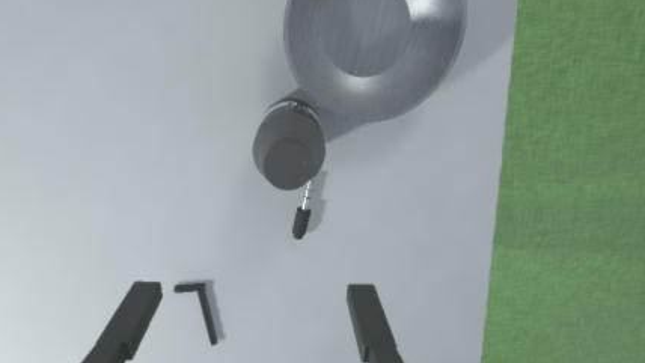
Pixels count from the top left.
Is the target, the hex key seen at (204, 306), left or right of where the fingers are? left
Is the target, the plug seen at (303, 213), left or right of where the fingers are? right
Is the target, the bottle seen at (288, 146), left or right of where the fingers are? right
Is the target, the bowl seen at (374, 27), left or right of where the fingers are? right
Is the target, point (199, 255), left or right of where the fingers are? left
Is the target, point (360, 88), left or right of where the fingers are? right
